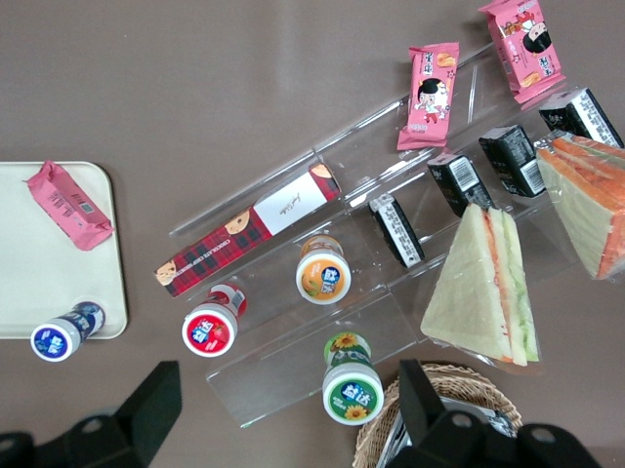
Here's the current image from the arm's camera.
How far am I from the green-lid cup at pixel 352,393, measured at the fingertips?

About 20.4cm straight-line.

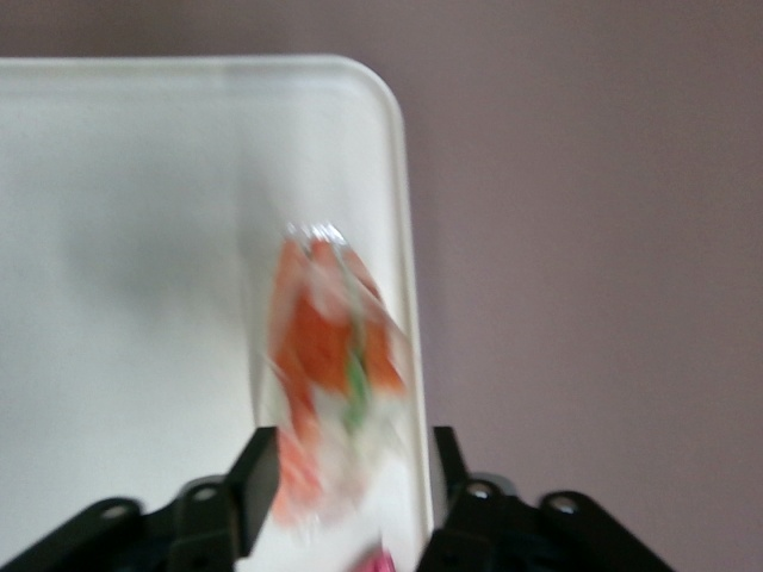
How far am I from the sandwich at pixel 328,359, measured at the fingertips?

About 4.4cm straight-line.

